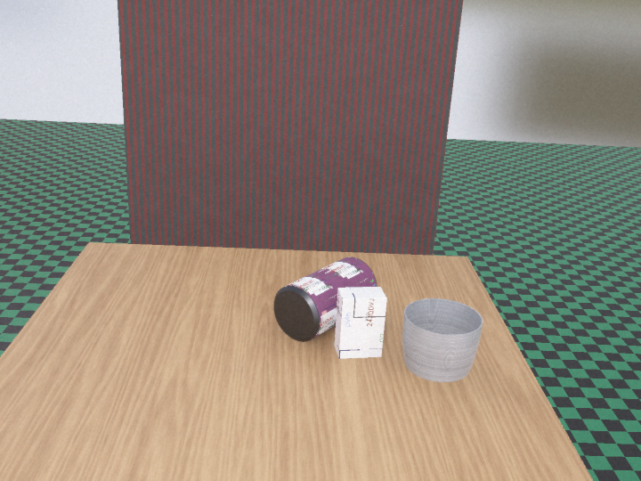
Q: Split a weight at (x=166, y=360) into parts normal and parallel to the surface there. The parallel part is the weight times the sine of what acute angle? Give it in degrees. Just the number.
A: 0
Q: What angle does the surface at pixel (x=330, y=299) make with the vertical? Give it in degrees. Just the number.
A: 33
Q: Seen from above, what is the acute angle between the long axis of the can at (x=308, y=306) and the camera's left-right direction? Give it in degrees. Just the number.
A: 52
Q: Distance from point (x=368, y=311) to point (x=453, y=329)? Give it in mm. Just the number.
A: 108
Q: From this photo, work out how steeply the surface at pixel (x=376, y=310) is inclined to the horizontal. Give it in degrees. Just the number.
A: 90
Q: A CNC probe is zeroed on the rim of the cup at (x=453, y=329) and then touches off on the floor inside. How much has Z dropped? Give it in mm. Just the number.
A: 55
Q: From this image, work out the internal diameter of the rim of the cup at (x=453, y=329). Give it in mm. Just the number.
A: 80
